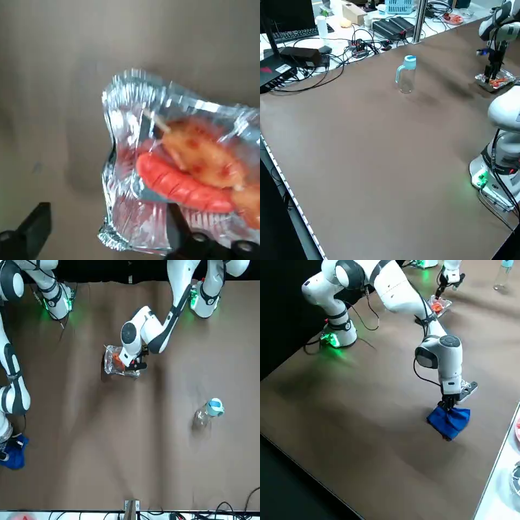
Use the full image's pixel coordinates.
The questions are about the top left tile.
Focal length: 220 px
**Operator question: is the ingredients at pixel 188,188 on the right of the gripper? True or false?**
true

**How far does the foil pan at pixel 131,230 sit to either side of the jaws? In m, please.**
0.016 m right

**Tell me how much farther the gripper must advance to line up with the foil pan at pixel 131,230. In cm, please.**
about 2.1 cm

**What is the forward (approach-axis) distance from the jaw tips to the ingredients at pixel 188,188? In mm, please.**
about 18 mm

